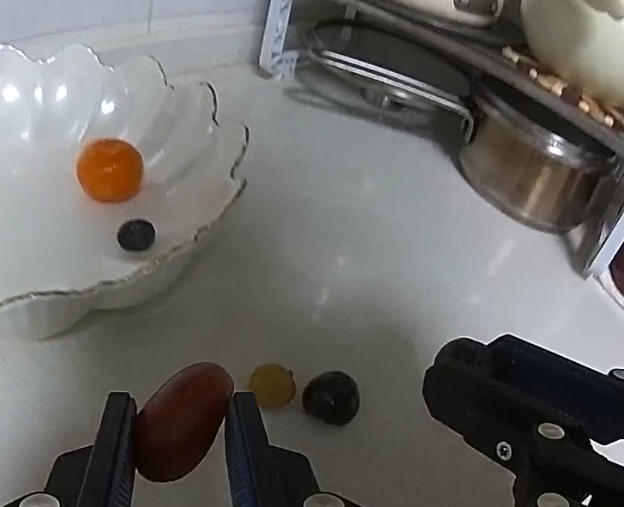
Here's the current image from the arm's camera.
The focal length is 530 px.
Between the reddish-brown oval fruit @ (182, 419) and the dark berry @ (136, 235), the distance is 0.209 meters.
The estimated depth of point (359, 399) from the camera is 0.261 meters.
The small yellow fruit @ (270, 384) and point (596, 17) sit about 0.378 meters from each other.
The rack @ (443, 34) lies at roughly 0.424 meters from the camera.
